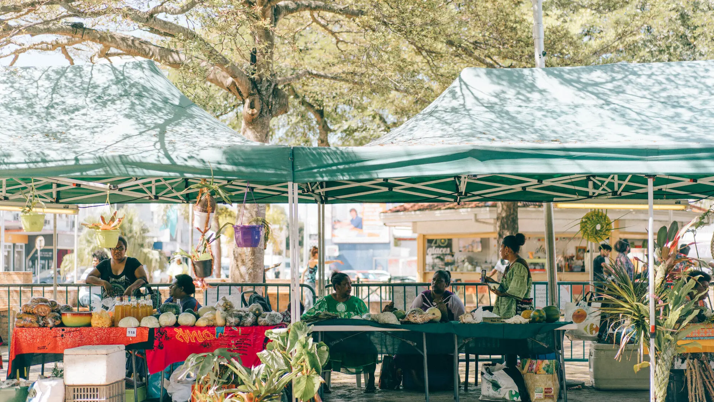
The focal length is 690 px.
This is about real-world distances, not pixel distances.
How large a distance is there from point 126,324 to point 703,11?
42.6 feet

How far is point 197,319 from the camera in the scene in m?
6.38

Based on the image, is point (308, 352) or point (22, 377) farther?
point (22, 377)

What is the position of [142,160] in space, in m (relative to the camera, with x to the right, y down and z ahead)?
(-1.77, -0.33, 5.65)

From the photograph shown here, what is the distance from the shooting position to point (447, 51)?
511 inches

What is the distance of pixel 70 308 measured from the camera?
649cm

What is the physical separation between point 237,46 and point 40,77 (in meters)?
3.27

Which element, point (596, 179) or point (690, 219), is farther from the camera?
point (690, 219)

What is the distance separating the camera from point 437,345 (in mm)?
6996

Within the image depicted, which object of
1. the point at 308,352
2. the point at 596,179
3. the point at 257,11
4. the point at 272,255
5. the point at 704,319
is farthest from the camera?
the point at 272,255

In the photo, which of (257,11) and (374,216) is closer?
(257,11)

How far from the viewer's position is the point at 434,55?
12.9m

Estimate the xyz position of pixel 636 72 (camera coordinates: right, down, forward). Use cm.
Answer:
(300, -138, 738)

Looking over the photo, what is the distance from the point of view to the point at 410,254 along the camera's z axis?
222 ft

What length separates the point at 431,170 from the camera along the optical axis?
557 centimetres

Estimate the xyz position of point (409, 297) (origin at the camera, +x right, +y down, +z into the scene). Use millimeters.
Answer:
(866, 1588, 11305)

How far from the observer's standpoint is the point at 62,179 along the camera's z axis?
720cm

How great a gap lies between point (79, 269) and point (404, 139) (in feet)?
123

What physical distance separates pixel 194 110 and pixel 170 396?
300 centimetres

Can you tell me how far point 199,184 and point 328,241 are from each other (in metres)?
66.5

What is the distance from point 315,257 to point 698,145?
8.30 m

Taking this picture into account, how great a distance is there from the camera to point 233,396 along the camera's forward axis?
5383 millimetres

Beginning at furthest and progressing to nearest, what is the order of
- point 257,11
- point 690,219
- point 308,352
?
point 690,219
point 257,11
point 308,352
